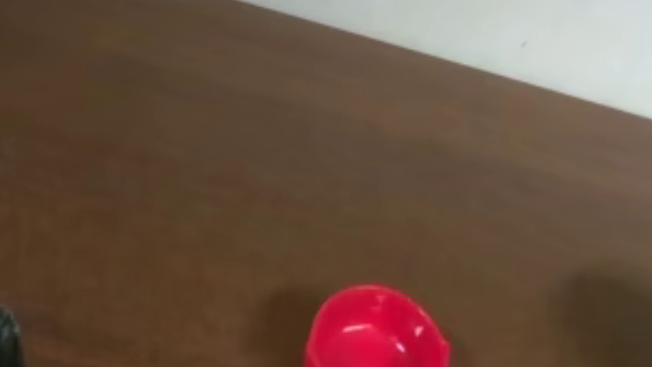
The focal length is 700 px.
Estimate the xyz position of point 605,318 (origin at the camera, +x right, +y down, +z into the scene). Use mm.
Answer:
(154, 74, 387)

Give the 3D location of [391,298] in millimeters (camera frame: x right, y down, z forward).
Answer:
(30, 51, 322)

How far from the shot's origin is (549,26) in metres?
0.60

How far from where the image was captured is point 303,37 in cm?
58.5

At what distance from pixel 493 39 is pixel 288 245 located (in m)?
0.33

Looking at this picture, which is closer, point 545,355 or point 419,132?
point 545,355

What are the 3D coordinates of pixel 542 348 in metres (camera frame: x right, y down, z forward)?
(0.110, 0.082, 0.357)

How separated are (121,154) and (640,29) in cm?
44.6

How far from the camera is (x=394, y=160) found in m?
0.47

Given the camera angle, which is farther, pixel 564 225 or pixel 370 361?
pixel 564 225

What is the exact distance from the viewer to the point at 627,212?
48.5 centimetres

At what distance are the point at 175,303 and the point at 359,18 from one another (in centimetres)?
36.6

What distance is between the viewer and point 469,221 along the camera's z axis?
432mm

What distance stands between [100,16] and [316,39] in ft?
0.57

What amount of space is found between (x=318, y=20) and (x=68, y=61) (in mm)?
236

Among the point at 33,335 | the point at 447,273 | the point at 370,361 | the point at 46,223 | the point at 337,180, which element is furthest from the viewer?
the point at 337,180

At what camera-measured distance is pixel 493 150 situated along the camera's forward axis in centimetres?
51.0

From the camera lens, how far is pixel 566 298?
0.39 metres

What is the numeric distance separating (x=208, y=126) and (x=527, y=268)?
21.3 centimetres

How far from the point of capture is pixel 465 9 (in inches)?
23.59

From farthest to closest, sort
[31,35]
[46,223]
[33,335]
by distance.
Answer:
[31,35]
[46,223]
[33,335]

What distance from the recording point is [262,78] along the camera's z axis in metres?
0.51

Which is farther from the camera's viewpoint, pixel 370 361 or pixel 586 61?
pixel 586 61
